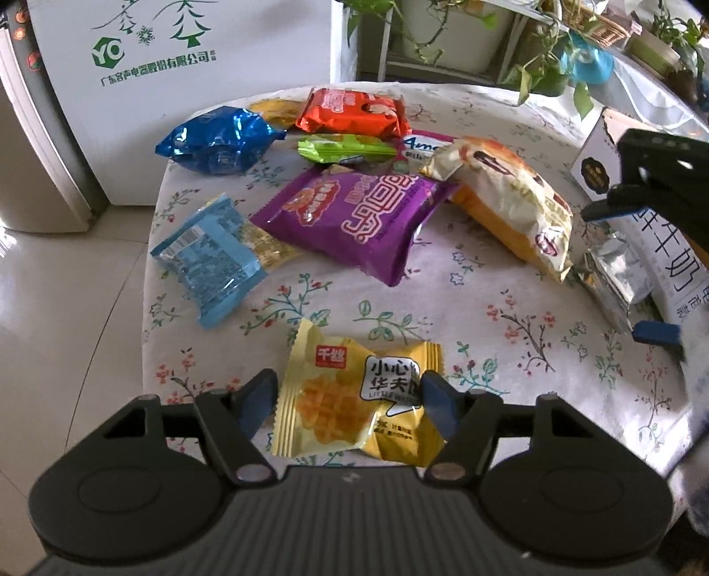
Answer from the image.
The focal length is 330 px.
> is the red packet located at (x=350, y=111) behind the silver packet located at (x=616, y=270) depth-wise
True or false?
true
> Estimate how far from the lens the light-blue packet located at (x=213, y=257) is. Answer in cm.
about 18.1 cm
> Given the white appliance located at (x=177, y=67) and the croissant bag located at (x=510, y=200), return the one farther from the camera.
the white appliance
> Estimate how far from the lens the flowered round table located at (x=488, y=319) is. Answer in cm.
about 19.0 cm
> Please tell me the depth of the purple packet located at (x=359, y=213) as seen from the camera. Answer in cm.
about 17.8 cm
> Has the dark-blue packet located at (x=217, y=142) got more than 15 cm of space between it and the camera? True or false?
true
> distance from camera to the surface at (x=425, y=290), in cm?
about 19.7 cm
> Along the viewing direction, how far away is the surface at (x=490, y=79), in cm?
about 52.3 cm
